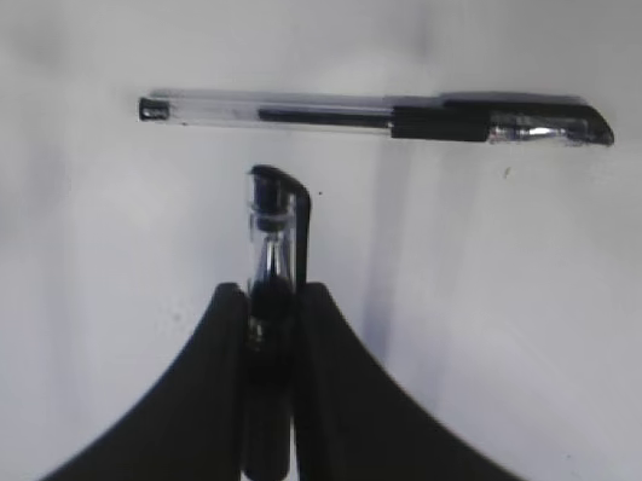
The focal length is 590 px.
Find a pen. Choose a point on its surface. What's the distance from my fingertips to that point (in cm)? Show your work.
Where the fingertips would meet: pixel (267, 300), depth ≈ 12.1 cm
Pen: pixel (476, 117), depth ≈ 18.6 cm
Ahead = object depth − fingertip depth = 18.6 − 12.1 = 6.5 cm
Right of the fingertips ≈ 6.5 cm
Down from the fingertips ≈ -4.4 cm
Straight-line distance = √(ahead² + right² + down²) = √(6.5² + 6.5² + (-4.4)²) = 10.2 cm
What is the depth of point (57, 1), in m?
0.195
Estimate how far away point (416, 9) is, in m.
0.188
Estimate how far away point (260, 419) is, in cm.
11.0
